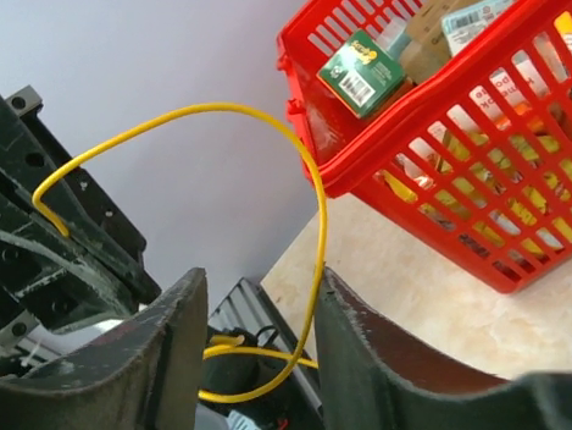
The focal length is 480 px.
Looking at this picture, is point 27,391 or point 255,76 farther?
point 255,76

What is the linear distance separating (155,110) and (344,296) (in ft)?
2.233

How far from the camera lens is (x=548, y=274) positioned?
0.431 metres

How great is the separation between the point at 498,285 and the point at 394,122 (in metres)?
0.211

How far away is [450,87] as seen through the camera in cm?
29.0

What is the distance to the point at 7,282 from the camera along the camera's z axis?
0.194 meters

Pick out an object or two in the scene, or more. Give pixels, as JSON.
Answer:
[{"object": "yellow wire", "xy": [321, 202]}]

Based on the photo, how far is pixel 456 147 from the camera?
13.13 inches

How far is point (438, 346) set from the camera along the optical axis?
47.3 cm

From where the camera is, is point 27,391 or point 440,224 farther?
point 440,224

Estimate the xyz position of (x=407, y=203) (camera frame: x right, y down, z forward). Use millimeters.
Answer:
(89, -9, 353)

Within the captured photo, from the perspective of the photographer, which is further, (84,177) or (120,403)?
(84,177)

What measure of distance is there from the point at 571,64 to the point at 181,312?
0.997 feet

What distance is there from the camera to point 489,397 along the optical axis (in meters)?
0.041

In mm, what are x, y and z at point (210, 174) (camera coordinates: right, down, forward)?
(-126, -68, 791)

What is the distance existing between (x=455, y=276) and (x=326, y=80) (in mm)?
250

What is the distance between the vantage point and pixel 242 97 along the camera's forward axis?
0.771 metres

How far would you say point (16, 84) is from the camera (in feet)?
2.191
